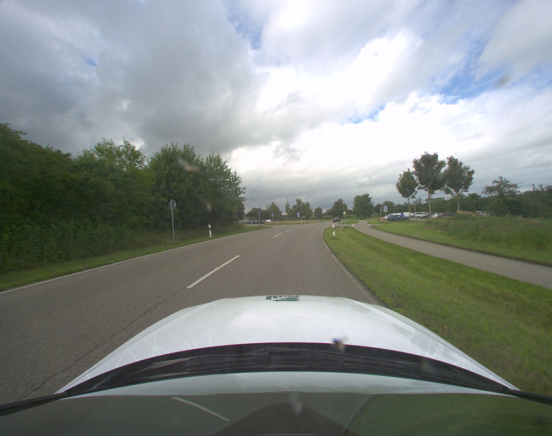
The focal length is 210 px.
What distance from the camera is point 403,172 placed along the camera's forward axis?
91.1ft

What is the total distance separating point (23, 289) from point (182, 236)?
458 inches

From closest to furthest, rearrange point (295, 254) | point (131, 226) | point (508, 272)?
point (508, 272)
point (295, 254)
point (131, 226)

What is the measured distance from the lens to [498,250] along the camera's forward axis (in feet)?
27.8

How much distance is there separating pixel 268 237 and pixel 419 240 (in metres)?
10.1

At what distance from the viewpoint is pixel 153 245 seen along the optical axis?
12417mm

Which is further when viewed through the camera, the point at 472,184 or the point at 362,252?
the point at 472,184

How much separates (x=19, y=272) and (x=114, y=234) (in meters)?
4.29

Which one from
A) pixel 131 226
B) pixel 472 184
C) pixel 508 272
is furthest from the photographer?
pixel 472 184

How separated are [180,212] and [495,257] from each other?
1941cm

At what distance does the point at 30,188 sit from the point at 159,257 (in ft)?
21.1

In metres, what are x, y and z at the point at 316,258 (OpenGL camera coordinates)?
(1.35, -1.55, -7.67)

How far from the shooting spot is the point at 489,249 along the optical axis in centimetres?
874

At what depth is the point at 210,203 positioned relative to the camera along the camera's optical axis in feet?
68.1

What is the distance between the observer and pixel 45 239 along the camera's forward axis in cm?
782

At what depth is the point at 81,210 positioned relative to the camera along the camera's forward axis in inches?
414

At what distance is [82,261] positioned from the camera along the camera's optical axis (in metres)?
7.98

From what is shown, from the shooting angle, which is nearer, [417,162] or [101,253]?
[101,253]

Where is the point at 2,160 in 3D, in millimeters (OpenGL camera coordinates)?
(-9318, 1852, -6933)

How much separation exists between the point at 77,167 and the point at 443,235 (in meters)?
22.0

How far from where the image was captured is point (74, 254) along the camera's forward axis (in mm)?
8308

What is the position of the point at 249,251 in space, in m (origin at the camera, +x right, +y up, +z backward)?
(-1.37, -1.57, -9.29)

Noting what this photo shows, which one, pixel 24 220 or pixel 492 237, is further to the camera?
pixel 492 237
